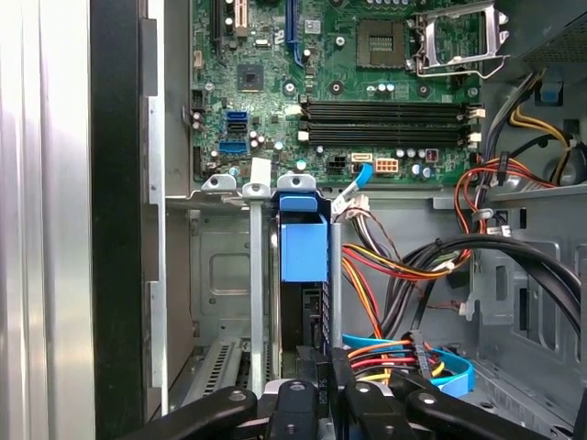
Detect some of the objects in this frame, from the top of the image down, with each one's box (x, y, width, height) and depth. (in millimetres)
- green computer motherboard: [191, 0, 291, 185], 312 mm
- metal cpu socket bracket: [413, 0, 96, 79], 309 mm
- black memory slot: [210, 0, 14, 48], 301 mm
- red and yellow wire: [454, 159, 102, 75], 280 mm
- blue plastic cable holder: [281, 214, 47, 68], 167 mm
- black cable bundle: [382, 234, 199, 105], 217 mm
- red and yellow wire: [342, 257, 40, 81], 271 mm

